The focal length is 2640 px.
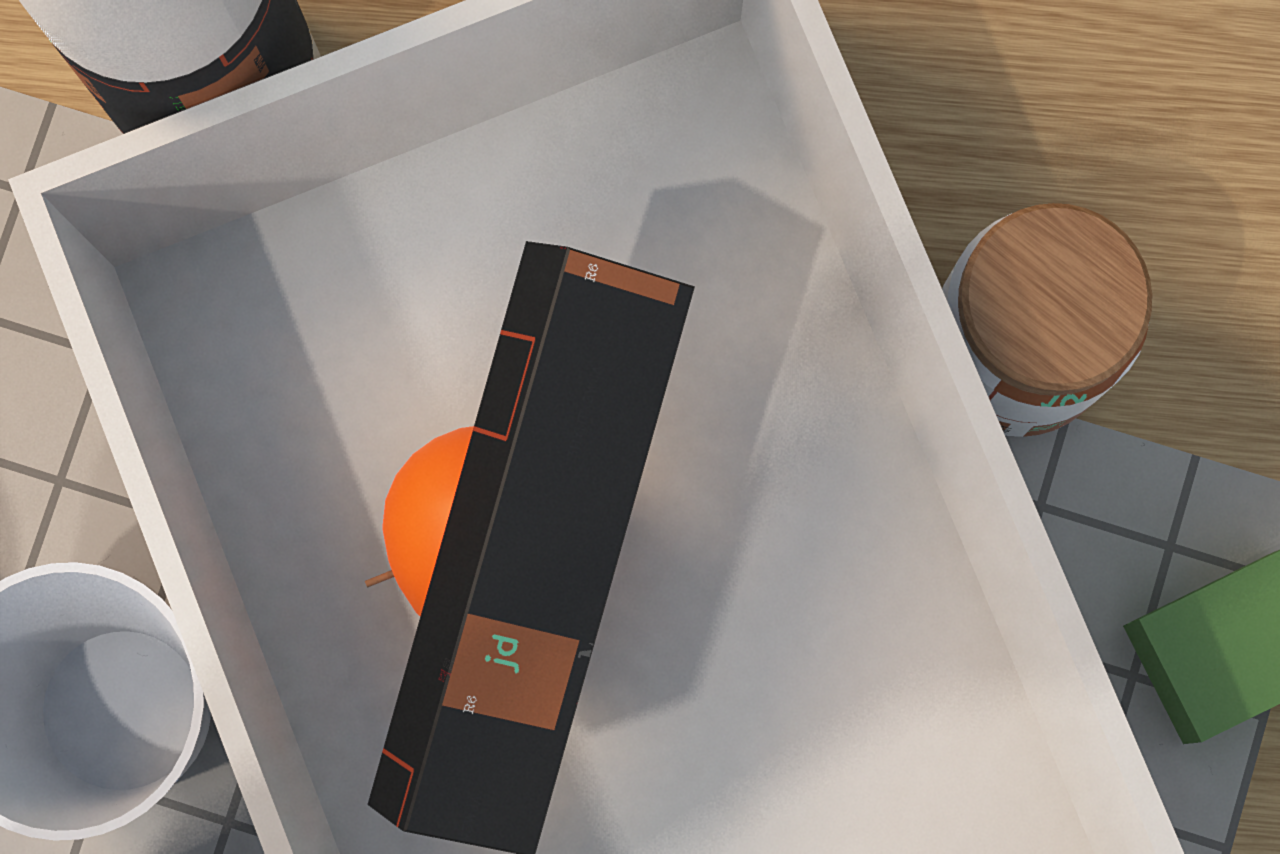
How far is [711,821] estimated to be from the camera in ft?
3.026

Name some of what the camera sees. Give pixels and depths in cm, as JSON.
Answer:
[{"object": "cup", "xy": [91, 701], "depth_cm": 92.8}, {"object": "box", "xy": [529, 549], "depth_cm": 82.6}]

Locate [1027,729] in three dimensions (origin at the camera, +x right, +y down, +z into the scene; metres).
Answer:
(0.136, 0.106, 0.927)

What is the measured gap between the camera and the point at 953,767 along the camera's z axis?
3.034ft

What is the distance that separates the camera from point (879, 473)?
93.9 centimetres

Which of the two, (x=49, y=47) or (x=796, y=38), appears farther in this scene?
(x=49, y=47)

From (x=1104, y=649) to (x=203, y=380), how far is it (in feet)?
1.098

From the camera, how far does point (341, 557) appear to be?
3.070 ft

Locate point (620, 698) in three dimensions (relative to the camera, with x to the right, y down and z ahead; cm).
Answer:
(-0.7, 9.6, 92.8)

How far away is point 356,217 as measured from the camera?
3.127 feet

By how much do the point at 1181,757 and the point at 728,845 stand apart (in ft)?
0.533

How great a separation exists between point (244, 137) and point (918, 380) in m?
0.239

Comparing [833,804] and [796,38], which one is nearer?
[796,38]

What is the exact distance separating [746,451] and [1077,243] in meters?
0.151

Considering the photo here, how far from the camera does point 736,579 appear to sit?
934mm

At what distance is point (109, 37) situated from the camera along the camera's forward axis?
2.523 ft

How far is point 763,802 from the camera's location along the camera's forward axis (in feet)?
3.029

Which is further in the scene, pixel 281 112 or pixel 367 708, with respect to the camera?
pixel 367 708
